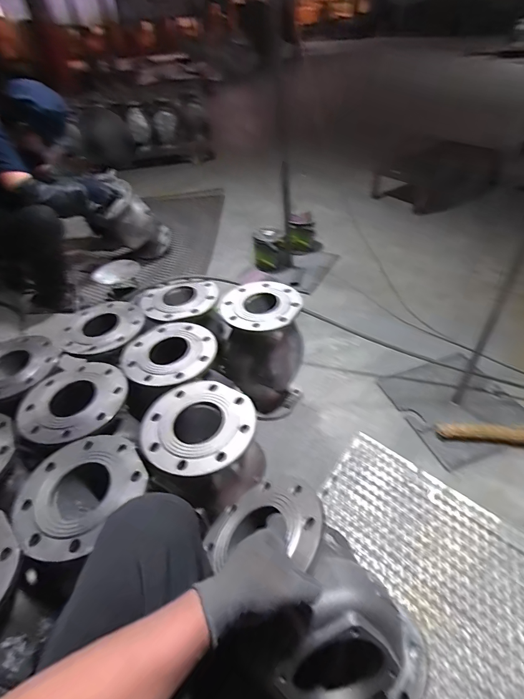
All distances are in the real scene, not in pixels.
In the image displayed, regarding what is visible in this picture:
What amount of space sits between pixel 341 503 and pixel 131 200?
4.685ft

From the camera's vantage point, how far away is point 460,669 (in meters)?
0.684

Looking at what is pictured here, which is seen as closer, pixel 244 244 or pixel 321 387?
pixel 321 387

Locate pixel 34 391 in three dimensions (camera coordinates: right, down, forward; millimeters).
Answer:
(-484, 90, 787)

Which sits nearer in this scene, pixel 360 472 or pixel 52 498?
pixel 52 498

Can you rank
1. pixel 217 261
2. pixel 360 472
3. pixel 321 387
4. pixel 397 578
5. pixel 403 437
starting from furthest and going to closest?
pixel 217 261 > pixel 321 387 > pixel 403 437 > pixel 360 472 > pixel 397 578

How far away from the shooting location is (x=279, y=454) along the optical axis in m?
1.036

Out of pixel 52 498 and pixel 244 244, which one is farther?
pixel 244 244

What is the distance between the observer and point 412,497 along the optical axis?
0.888m

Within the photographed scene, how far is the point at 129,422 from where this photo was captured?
2.704 ft

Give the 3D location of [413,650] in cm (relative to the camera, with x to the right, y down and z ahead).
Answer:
(25.2, 49.9, 61.3)

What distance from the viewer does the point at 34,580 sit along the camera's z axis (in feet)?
2.016

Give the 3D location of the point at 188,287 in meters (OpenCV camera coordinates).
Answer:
(-0.208, -0.175, 1.041)

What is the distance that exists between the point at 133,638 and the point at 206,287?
0.822 meters

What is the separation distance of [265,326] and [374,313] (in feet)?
2.669

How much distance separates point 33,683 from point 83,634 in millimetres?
59

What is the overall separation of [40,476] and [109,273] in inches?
37.01

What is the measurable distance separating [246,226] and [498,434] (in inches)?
67.41

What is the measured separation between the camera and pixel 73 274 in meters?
1.654

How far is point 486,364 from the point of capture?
1179 mm

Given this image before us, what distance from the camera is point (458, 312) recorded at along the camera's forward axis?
1660 mm

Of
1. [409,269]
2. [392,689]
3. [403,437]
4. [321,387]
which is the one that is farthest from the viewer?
[409,269]

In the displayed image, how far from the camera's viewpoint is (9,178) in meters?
1.142
